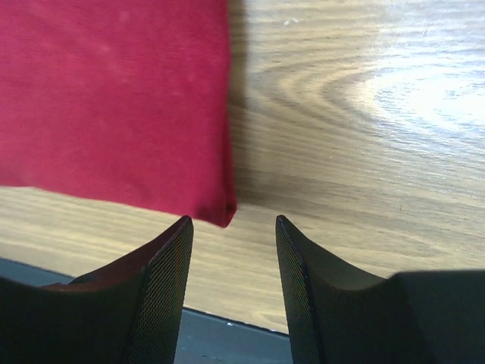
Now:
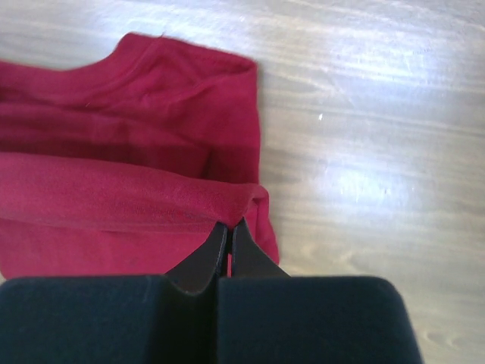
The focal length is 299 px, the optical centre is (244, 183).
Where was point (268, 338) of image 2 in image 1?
on the gripper
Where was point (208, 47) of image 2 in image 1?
out of view
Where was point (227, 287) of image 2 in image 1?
on the gripper
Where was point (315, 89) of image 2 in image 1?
out of view
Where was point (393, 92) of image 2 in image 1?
out of view
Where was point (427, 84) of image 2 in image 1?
out of view
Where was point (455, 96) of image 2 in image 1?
out of view
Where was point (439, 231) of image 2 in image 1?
out of view
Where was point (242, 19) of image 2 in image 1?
out of view
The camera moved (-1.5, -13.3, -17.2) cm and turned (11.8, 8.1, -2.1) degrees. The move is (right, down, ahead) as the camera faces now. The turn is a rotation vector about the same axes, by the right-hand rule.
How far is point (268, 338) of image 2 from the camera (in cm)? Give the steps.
In image 1: it moves with the camera, so can't triangulate
Estimated depth ≈ 3.0 cm
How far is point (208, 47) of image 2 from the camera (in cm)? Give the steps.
In image 1: out of view, so can't triangulate
Estimated depth ≈ 21.4 cm
